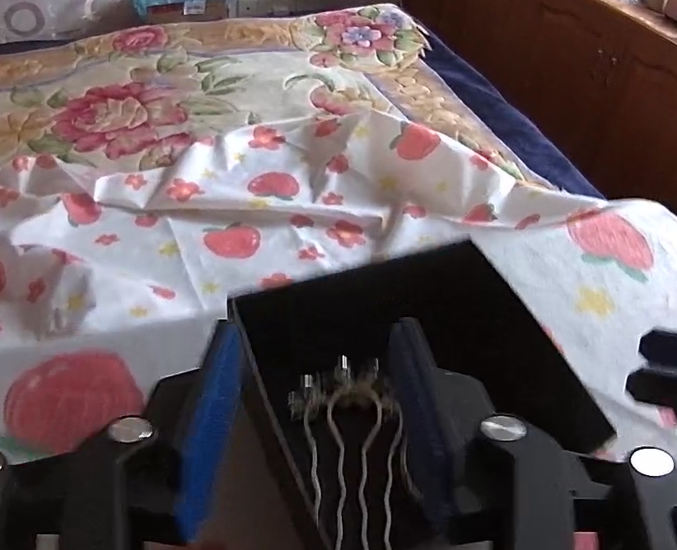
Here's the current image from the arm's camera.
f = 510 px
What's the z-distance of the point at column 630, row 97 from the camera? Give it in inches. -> I'd say 46.8 inches.
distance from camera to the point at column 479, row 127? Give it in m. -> Approximately 0.979 meters.
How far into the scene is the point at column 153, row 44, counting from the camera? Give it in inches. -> I'd say 41.6 inches.
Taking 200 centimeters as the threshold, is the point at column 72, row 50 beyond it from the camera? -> No
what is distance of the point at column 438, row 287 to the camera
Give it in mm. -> It's about 262 millimeters away.
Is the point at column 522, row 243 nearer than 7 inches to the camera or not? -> No
